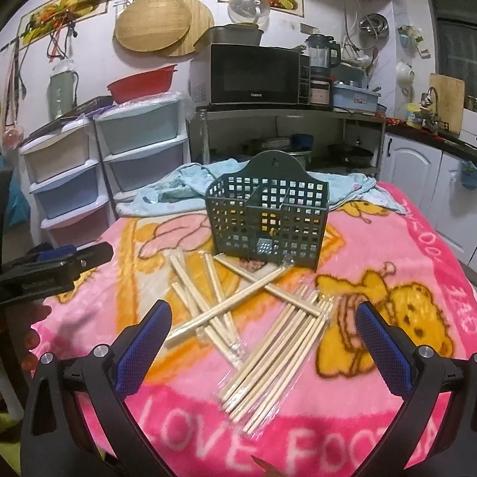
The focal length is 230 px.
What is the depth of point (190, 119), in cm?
75.6
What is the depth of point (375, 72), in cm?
124.6
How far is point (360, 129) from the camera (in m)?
1.367
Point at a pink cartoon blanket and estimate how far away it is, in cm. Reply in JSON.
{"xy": [385, 257], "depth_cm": 35.9}
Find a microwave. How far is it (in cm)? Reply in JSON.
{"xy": [226, 73], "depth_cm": 65.7}
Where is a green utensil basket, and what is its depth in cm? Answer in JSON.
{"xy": [266, 211], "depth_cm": 30.5}
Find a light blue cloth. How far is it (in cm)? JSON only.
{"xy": [177, 192], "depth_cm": 54.2}
